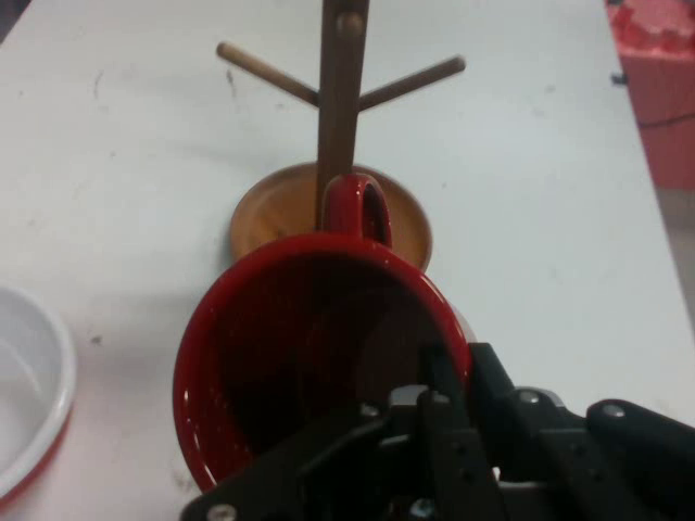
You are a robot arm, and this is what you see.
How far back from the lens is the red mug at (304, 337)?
That's 9.6in.
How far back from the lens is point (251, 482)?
That's 4.6in.
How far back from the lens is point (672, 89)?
That's 46.1in.
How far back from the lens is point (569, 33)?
That's 27.5in.
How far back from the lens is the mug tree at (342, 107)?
That's 14.3in.
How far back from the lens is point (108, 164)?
That's 21.0in.
